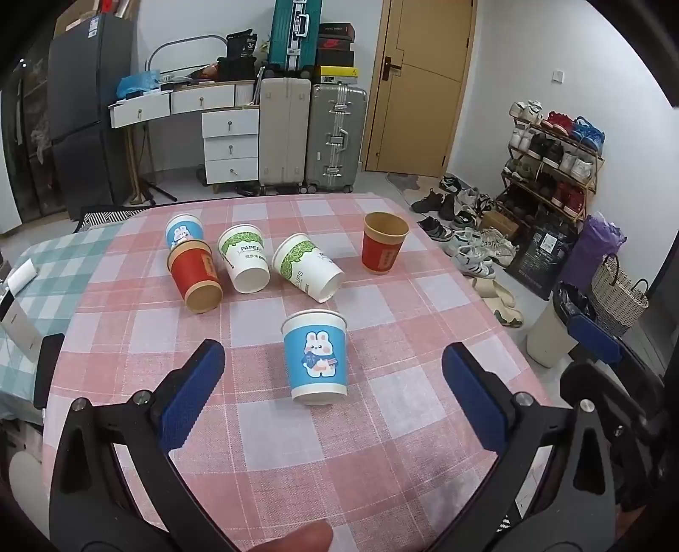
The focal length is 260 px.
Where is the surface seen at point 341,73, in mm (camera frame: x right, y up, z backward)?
(57, 1264, -1365)

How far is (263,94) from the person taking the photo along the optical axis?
1.251 metres

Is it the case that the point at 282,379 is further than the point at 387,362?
No

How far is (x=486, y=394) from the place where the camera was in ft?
0.231

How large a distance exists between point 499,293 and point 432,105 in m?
1.895

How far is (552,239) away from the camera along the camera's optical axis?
1097 mm

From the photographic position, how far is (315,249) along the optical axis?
0.365 meters

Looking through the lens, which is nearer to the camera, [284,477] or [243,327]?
[284,477]

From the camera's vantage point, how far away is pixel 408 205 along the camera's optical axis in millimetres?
1814

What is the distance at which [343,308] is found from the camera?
14.57 inches

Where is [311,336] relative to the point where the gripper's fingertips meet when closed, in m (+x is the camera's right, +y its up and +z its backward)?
(-0.021, -0.033, -0.117)

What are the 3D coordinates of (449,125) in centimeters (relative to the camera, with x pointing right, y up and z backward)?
(117.6, 142.7, -217.0)

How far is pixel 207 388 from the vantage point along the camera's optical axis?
0.285ft

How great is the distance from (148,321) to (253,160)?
1.464 m

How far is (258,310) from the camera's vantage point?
0.348 m

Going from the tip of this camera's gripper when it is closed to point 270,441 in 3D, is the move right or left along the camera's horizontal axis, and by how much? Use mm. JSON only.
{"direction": "left", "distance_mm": 62}

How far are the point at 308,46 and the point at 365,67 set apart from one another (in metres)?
0.724

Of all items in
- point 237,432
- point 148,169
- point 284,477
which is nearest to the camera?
point 284,477

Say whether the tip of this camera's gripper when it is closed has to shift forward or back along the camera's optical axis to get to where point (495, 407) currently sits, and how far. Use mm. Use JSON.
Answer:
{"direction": "back", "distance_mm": 67}

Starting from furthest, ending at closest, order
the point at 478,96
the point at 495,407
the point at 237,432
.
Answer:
the point at 478,96 → the point at 237,432 → the point at 495,407

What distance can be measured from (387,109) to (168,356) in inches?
92.76

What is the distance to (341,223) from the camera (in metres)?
0.553

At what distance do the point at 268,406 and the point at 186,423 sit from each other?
203 millimetres

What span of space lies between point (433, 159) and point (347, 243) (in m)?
2.388

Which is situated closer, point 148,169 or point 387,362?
point 387,362

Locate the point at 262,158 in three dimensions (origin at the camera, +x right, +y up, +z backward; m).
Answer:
(-0.447, 0.694, -1.519)

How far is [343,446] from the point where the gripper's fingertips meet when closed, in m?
0.172
